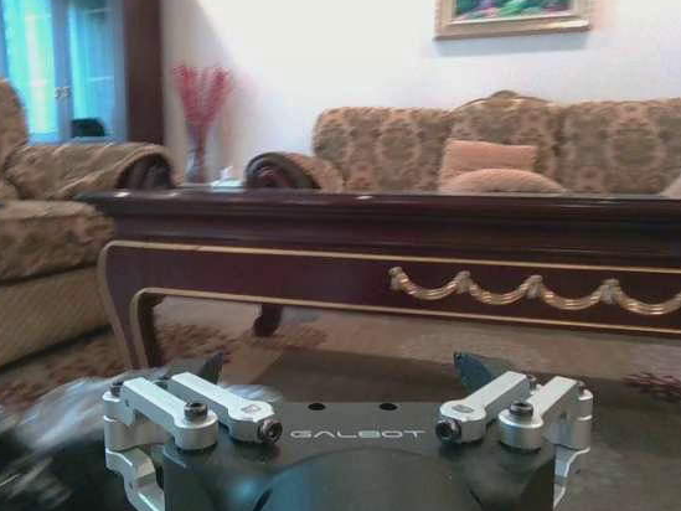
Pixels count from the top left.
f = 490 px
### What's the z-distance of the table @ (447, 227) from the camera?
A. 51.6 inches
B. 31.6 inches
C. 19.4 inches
B

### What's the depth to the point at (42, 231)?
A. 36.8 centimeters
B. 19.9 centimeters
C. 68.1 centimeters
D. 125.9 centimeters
D

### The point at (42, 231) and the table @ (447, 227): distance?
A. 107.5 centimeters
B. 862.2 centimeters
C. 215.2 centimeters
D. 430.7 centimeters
A

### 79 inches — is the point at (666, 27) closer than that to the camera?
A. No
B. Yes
A

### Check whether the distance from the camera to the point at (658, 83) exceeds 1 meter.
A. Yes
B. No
A

